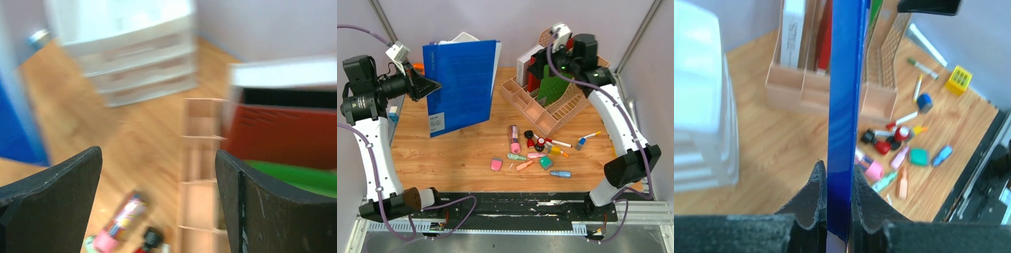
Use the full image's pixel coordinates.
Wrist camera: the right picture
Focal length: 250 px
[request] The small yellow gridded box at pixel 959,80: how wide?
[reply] Just about 6.8 cm.
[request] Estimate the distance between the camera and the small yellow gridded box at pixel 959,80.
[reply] Depth: 82.0 cm.
